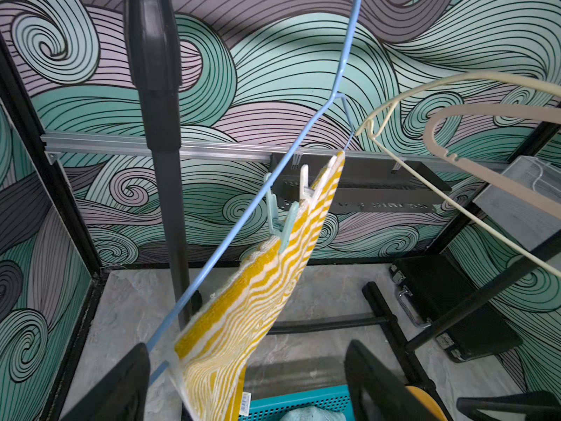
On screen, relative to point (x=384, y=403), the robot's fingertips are higher.
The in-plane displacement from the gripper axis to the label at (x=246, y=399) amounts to 0.3 centimetres left and 39.7 centimetres down.
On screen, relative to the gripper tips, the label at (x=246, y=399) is lower.
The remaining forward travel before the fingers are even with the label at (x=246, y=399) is 18.4 centimetres.
